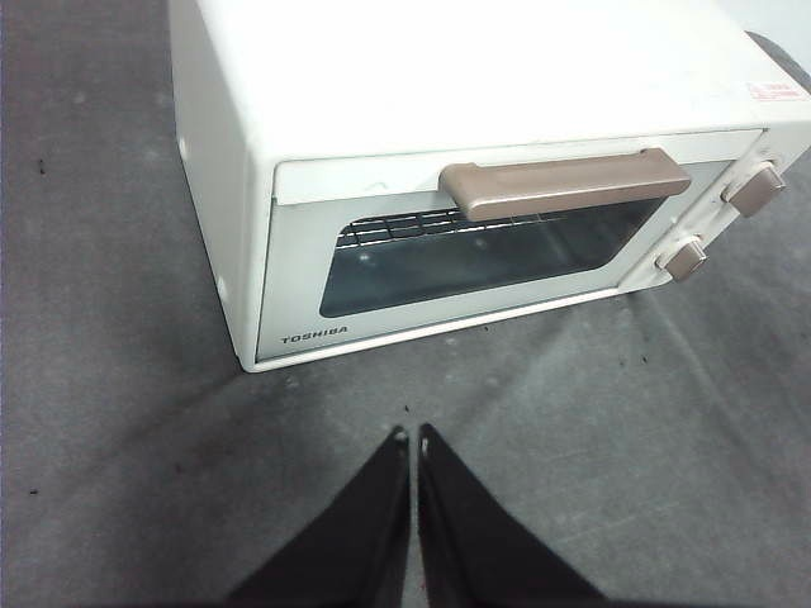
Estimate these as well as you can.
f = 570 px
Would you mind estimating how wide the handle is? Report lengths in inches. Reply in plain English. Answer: In reality, the handle is 1.0 in wide.
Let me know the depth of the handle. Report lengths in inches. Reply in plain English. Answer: The z-distance from the camera to the handle is 9.8 in.
